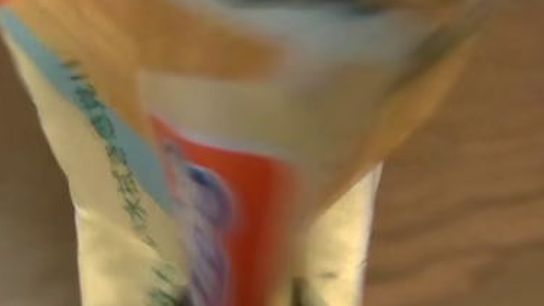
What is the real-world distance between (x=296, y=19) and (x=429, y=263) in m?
0.153

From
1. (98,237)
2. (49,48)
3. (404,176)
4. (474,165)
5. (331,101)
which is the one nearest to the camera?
(49,48)

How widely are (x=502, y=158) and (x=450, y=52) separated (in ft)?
0.236

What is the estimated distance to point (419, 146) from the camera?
26.3cm

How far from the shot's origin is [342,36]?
232 mm

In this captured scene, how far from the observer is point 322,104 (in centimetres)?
23.1

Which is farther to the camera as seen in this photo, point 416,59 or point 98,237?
point 416,59

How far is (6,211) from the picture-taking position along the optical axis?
179mm

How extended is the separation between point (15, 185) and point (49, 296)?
0.161 ft

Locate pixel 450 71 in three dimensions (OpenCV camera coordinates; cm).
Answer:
(9.8, -4.5, 26.9)

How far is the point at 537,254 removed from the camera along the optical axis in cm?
30.7

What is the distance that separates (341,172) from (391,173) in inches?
1.26

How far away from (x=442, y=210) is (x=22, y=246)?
216 millimetres

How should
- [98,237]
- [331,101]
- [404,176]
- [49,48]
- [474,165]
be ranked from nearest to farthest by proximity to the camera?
[49,48] → [98,237] → [331,101] → [404,176] → [474,165]

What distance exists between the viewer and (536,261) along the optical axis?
307mm

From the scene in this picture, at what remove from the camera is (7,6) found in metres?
0.163

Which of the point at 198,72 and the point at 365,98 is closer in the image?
the point at 198,72

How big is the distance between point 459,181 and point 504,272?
68mm

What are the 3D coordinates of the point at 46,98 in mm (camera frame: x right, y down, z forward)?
(-86, -21, 171)

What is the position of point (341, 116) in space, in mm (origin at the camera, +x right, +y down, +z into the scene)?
(34, -19, 240)

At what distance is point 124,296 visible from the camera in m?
0.197

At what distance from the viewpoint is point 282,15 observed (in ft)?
0.724

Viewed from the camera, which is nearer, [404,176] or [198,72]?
[198,72]
